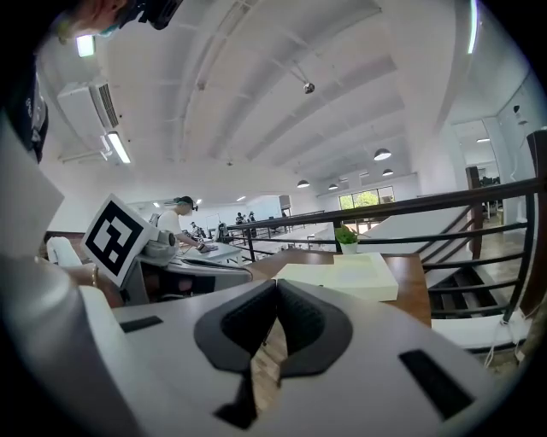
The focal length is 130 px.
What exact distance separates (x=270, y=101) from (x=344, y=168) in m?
4.636

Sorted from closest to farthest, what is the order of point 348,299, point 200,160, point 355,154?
point 348,299, point 200,160, point 355,154

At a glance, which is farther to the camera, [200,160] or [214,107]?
[200,160]

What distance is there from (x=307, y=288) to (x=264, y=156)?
5.208m

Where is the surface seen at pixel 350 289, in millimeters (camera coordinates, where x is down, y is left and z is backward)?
(236, -243, -352)

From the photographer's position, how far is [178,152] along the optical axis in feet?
10.075

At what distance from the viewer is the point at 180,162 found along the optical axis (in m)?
3.624

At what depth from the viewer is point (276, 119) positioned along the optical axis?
3070 mm

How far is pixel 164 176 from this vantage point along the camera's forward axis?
3418 mm

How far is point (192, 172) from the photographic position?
12.685ft

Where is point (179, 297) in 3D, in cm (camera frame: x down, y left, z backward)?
(8.3, 9.9, -10.2)

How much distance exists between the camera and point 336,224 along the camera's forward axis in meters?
0.921

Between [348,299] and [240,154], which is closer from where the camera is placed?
[348,299]

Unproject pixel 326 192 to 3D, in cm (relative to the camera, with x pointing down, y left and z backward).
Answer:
(-127.5, -264.4, -636.6)

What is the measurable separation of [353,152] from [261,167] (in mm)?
3852

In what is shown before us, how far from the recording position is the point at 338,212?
2.886 ft

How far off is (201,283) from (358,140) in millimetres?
5531

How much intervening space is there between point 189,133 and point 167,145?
86.0 cm

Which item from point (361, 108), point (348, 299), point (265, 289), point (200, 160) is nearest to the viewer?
point (348, 299)

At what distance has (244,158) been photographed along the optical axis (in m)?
4.596

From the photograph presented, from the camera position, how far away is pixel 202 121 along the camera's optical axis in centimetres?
243.0

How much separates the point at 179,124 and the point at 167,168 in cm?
196.0

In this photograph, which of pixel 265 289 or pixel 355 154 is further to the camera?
pixel 355 154
